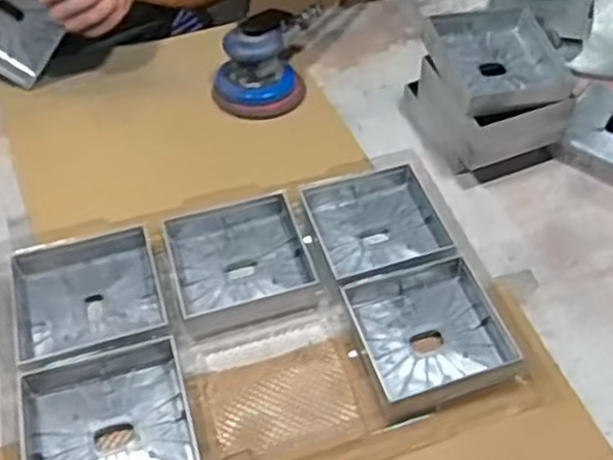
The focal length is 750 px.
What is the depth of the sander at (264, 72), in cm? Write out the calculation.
Edges: (262, 11), (262, 120)
Real size ≈ 13.9 cm
Apparent size = 120 − 11 = 109 px
Distance from the camera = focal length × real size ÷ apparent size = 750 × 13.9 ÷ 109 = 95.6 cm
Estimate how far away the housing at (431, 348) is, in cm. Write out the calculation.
Edges: (364, 357), (495, 307)
Real size ≈ 13.6 cm
Apparent size = √((495 − 364)² + (357 − 307)²) = 140 px
Distance from the camera = focal length × real size ÷ apparent size = 750 × 13.6 ÷ 140 = 72.9 cm
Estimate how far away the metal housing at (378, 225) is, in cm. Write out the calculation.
Edges: (313, 238), (432, 202)
Real size ≈ 13.7 cm
Apparent size = √((432 − 313)² + (238 − 202)²) = 124 px
Distance from the camera = focal length × real size ÷ apparent size = 750 × 13.7 ÷ 124 = 82.9 cm
